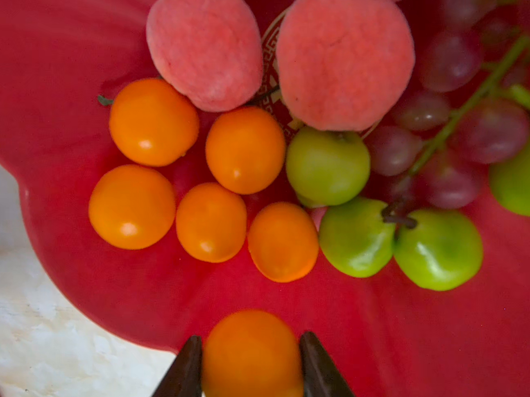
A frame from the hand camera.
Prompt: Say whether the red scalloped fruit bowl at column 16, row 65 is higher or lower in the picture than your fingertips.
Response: Higher

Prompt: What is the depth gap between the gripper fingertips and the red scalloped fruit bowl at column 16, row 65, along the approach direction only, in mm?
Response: ~48 mm

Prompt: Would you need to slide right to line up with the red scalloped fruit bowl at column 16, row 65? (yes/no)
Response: No

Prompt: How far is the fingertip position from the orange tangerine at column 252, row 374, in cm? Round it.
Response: ~2 cm

